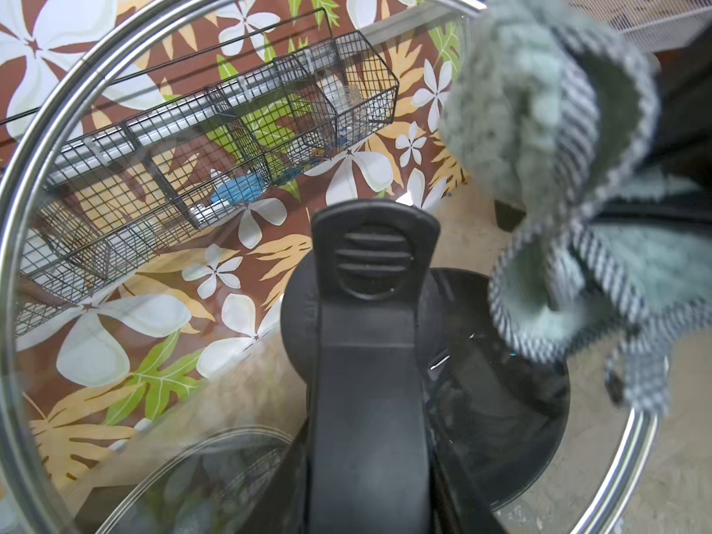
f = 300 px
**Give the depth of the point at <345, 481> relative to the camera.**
The depth is 2.7 inches.

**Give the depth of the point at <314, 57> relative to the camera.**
The depth is 19.3 inches.

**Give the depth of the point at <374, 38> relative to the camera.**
The depth is 21.6 inches.

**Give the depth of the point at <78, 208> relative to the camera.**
The depth is 16.9 inches.

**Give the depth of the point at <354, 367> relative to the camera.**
The depth is 3.2 inches.

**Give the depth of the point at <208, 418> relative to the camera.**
The depth is 20.7 inches.

